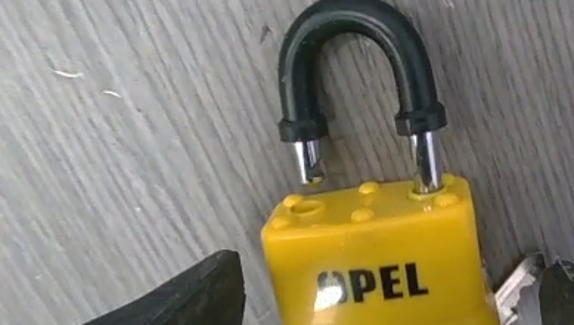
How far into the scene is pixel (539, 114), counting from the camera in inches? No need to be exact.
5 inches
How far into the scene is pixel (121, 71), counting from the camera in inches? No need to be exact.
6 inches
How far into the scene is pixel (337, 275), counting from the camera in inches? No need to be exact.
5 inches
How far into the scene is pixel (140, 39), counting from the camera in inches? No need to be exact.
6 inches
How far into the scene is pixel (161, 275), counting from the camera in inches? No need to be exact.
7 inches
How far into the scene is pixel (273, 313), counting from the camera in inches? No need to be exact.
7 inches
